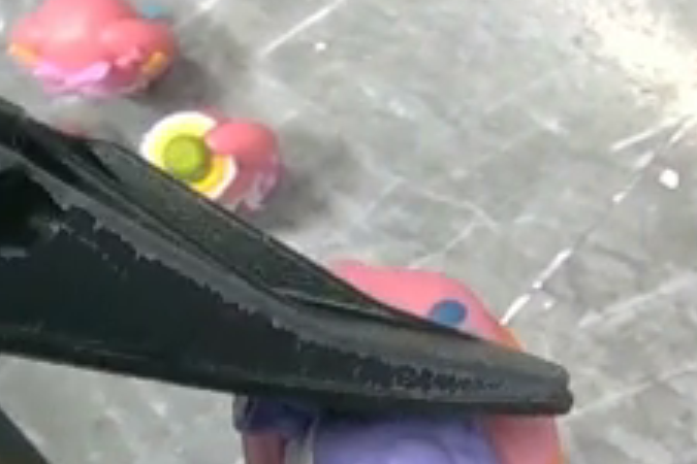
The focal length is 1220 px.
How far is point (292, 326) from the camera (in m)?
0.14
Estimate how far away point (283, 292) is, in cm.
14.9
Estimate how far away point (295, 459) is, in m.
0.16
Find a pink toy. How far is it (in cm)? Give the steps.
Position in the image: (82, 44)
Endpoints: (50, 89), (131, 8)
Size in pixels = √((131 − 50)² + (89 − 8)²) = 115 px
Real size ≈ 4.2 cm
Depth = focal length × real size / size in pixels = 1220 × 4.2 / 115 = 44.6 cm
